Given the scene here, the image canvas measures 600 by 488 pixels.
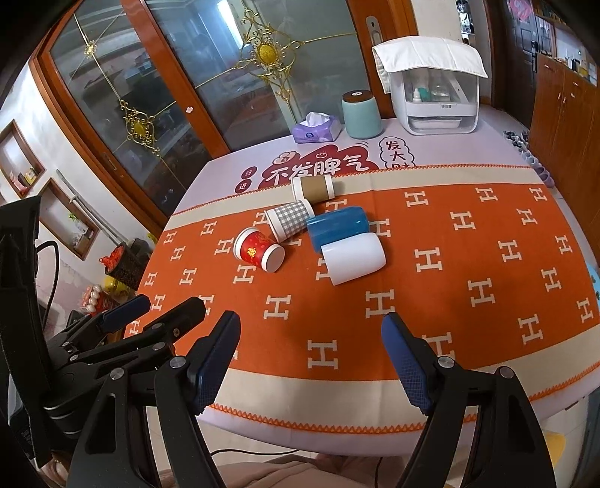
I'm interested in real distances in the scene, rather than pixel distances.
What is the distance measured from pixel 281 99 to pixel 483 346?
91.4 centimetres

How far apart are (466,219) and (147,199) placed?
5.135ft

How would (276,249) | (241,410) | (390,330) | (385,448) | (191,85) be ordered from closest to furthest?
(390,330) < (385,448) < (241,410) < (276,249) < (191,85)

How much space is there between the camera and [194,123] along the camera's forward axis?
730 mm

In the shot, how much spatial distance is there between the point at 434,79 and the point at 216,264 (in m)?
0.761

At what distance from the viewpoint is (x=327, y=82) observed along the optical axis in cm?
63.6

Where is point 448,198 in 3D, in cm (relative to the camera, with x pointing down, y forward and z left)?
(-12.5, 41.4, -29.4)

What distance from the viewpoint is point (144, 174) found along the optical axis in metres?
1.007

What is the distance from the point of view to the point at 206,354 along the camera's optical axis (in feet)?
0.264

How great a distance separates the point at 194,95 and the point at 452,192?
91.0cm

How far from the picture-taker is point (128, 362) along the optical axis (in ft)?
0.243

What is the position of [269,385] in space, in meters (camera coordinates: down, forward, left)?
(0.203, 0.321, 0.063)

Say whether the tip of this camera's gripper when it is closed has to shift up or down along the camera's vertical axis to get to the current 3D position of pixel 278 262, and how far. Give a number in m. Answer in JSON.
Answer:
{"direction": "up", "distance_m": 0.027}

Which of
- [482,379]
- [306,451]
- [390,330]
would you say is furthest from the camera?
[306,451]

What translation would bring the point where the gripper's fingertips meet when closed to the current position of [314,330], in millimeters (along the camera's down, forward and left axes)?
(80, 226, -6)

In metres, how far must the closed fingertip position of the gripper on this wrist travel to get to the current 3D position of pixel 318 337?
0.235

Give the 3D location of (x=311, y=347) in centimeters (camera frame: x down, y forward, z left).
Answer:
(14.0, 34.0, -0.2)

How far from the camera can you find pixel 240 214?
58.0 centimetres

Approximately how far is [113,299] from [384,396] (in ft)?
5.564

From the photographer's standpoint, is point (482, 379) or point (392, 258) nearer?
point (482, 379)

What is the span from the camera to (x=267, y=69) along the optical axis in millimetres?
580

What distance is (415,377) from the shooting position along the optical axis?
7.6 centimetres

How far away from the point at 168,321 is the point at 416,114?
2.282ft

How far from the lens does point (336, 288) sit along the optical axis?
1.265 ft

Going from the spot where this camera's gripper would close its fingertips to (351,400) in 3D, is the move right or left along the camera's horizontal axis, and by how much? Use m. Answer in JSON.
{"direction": "right", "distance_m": 0.059}

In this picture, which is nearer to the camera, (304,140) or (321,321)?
(321,321)

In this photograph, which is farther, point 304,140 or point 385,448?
point 304,140
